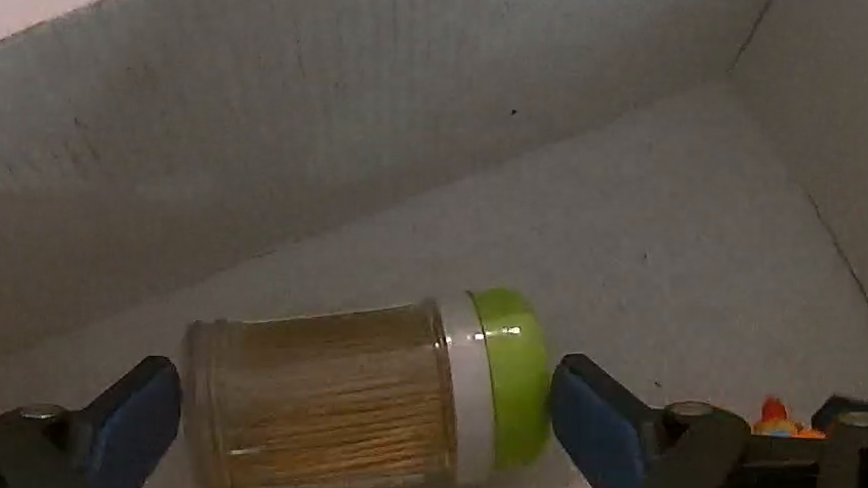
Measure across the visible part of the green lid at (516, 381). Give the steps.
True span ≈ 3.9 cm
Opposite edges: (503, 289), (528, 463)
Apparent span = sqrt((528 - 503)^2 + (463 - 289)^2) = 176 px
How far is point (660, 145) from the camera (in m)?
0.232
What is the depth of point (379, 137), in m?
0.191
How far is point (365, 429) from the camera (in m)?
0.155
